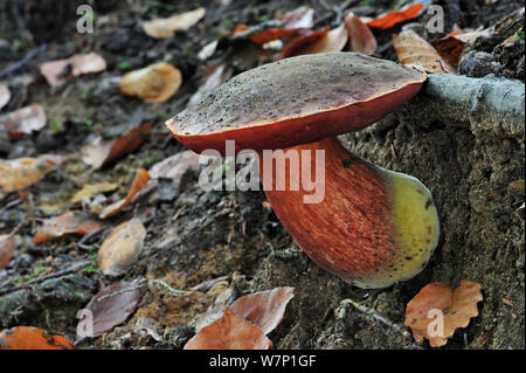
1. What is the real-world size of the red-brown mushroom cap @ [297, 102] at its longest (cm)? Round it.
Estimated 11 cm.
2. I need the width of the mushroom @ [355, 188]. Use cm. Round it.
Roughly 12 cm.
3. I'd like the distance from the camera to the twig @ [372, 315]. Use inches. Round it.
15 in from the camera.
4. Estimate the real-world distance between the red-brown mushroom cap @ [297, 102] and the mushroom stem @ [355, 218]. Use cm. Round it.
Just about 7 cm.
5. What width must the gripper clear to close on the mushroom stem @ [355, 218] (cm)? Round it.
I'd estimate 5 cm.
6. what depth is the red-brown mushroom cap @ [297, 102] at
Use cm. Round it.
Roughly 34 cm.
